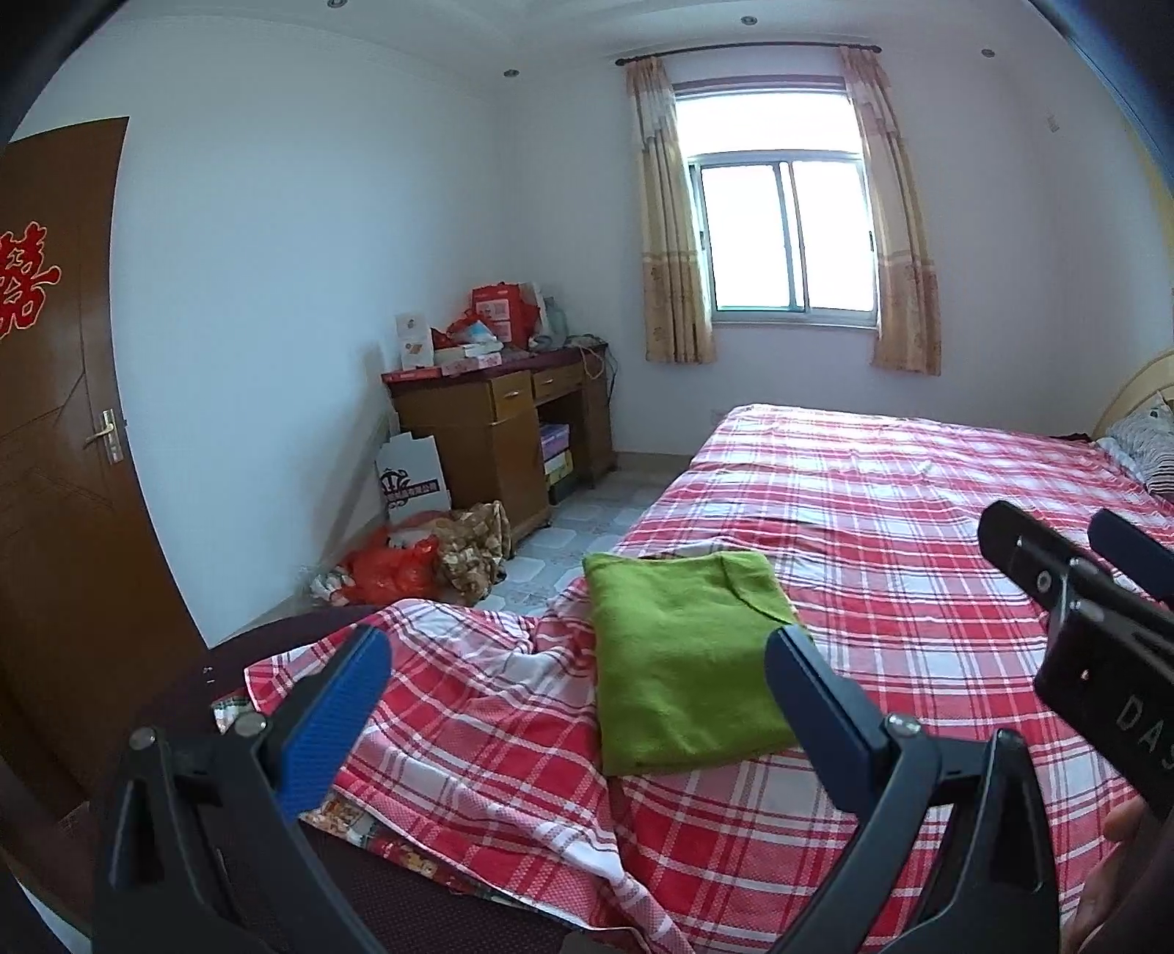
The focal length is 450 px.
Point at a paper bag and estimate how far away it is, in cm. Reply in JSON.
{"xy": [409, 475], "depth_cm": 184.5}
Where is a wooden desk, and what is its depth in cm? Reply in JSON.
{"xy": [497, 441], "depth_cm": 173.7}
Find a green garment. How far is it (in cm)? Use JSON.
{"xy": [684, 662], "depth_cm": 35.4}
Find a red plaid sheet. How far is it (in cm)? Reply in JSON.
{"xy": [882, 559], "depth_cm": 52.6}
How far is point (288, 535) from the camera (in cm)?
148.3
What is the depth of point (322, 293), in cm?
148.4
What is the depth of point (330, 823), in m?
0.251
